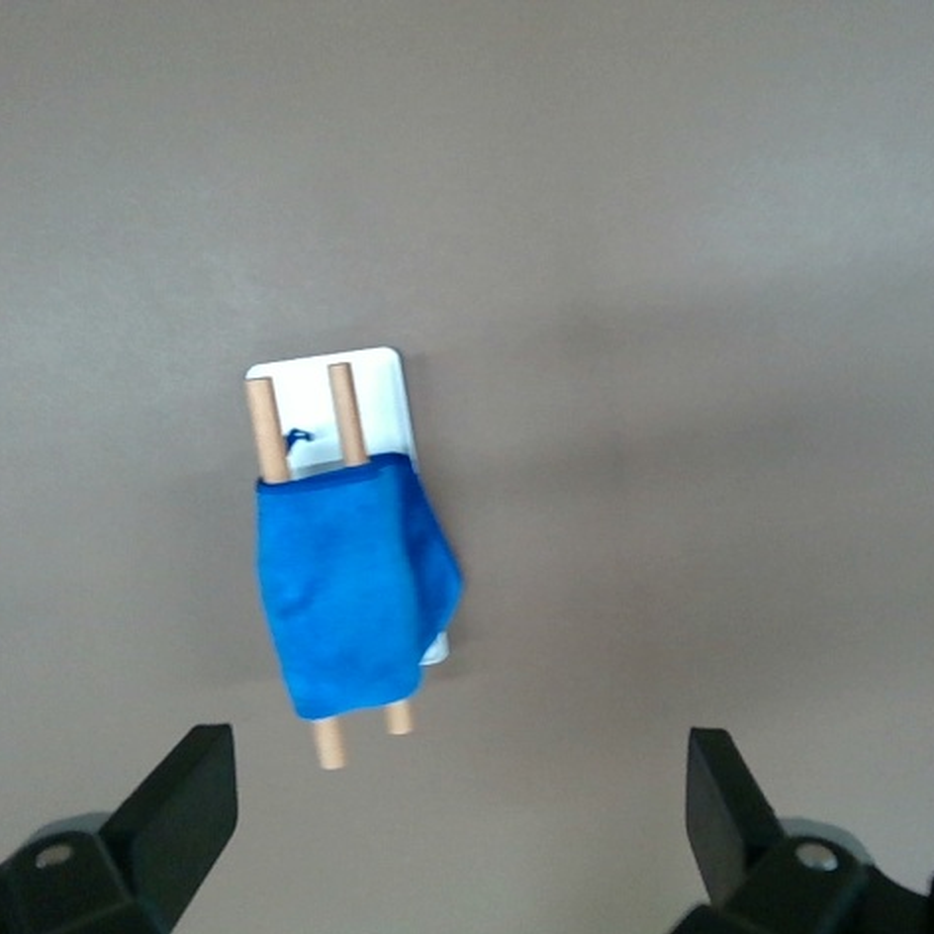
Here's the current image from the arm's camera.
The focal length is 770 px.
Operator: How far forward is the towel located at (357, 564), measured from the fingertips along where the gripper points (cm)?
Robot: 28.4 cm
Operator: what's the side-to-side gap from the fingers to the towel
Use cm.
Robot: Left 8.0 cm
